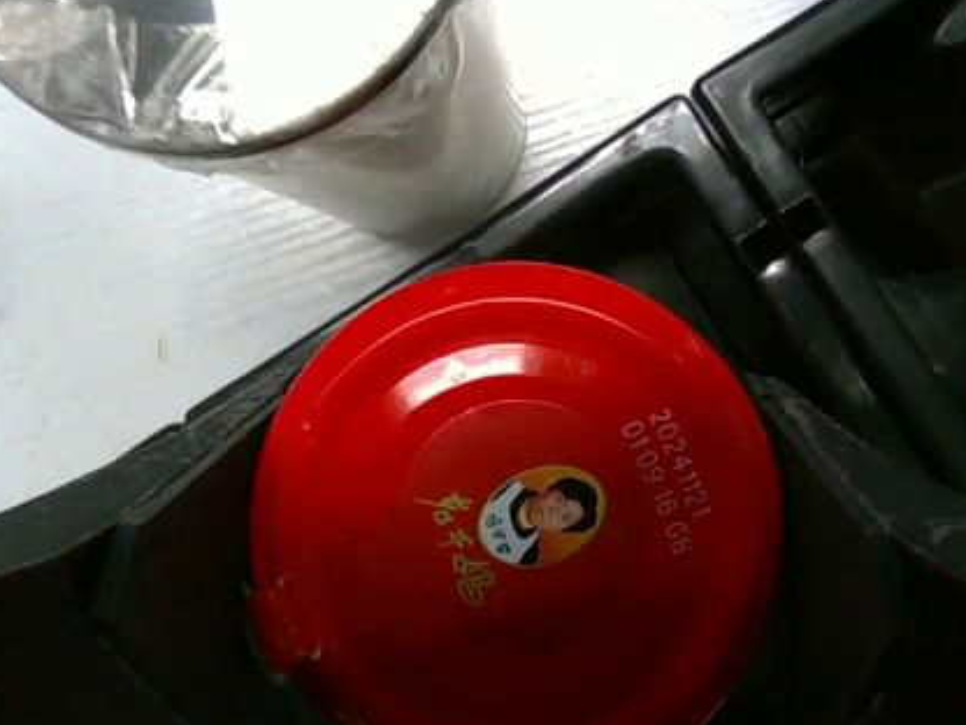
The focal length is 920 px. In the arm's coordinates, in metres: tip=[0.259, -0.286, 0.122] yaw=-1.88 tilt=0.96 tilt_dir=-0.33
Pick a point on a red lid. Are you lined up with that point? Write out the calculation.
Red lid: pixel (516, 514)
Going straight down, the gripper lands at: (530, 394)
Offset right in the picture: about -0.001 m
Offset up in the picture: about -0.012 m
Picture right, in the arm's axes = (cos(yaw), sin(yaw)) = (cos(-1.88), sin(-1.88)) = (-0.304, -0.953)
Picture up, in the arm's axes = (-sin(yaw), cos(yaw)) = (0.953, -0.304)
Move = offset right * picture right + offset up * picture up = -0.001 * (-0.304, -0.953) + (-0.012) * (0.953, -0.304) = (-0.011, 0.005) m
Target = tip + move = (0.259, -0.286) + (-0.011, 0.005) = (0.248, -0.281) m
Length of the move = sqrt((-0.011)^2 + 0.005^2) = 0.012 m
Lined up (within 0.02 m)? 0.012 < 0.02, so yes
